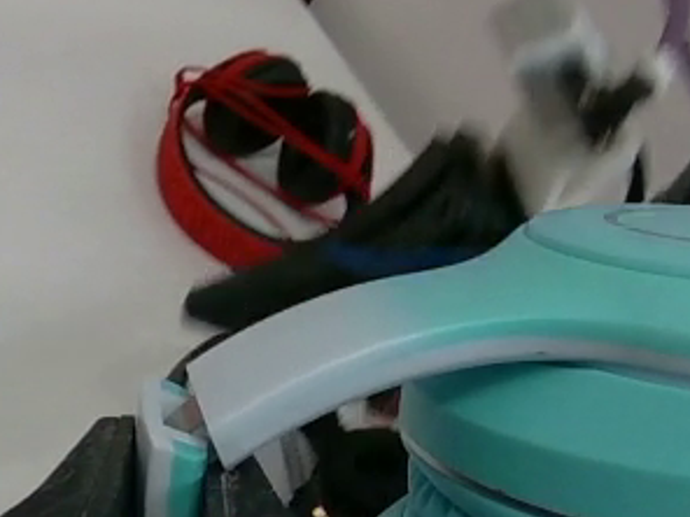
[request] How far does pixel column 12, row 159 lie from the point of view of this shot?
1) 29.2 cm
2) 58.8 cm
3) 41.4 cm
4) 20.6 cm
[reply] 2
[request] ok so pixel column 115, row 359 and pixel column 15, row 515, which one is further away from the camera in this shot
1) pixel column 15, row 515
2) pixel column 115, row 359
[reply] 2
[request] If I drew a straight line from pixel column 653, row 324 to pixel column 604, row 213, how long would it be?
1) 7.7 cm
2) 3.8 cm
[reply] 2
